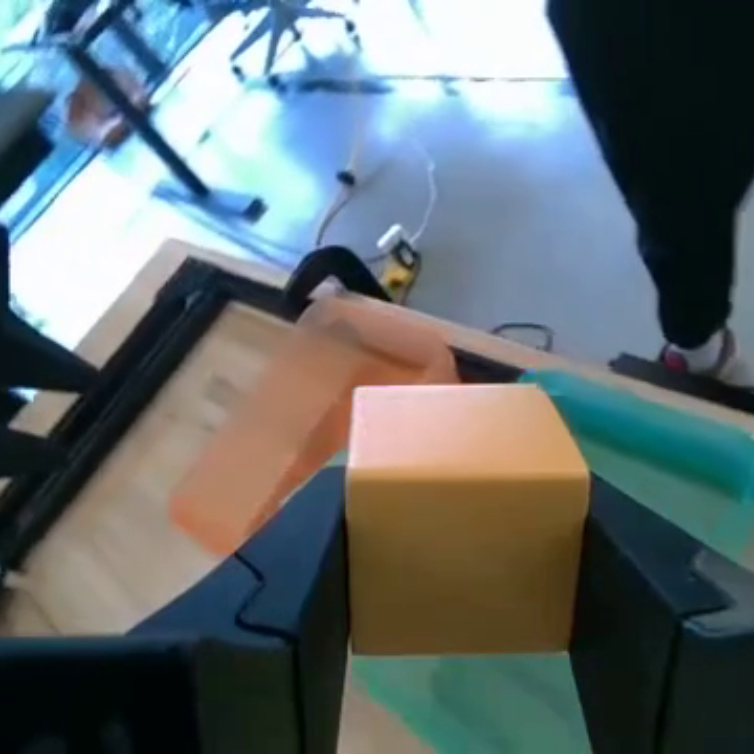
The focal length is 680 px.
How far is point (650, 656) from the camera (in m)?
0.067
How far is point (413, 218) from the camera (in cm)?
206.0
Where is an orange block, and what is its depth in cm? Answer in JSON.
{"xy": [468, 480], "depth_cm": 8.4}
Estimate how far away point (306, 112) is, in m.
2.820
